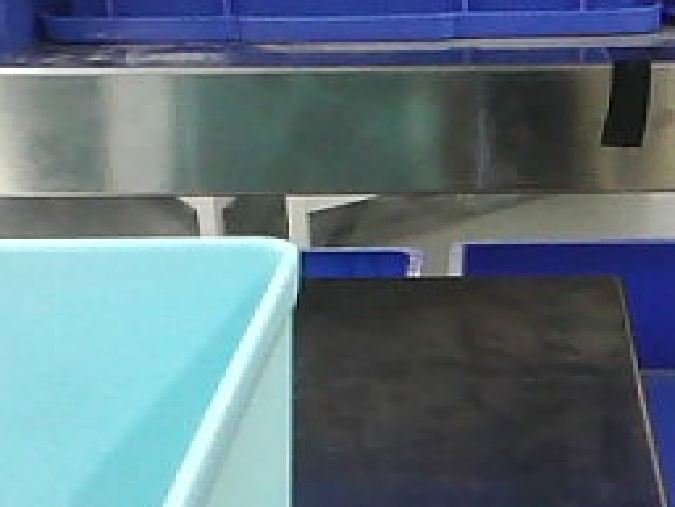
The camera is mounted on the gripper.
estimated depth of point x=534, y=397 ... 50.1 cm
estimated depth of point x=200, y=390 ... 38.0 cm
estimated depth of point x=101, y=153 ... 61.1 cm
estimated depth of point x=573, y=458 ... 45.4 cm
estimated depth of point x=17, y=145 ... 61.5 cm
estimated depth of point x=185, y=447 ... 38.6 cm
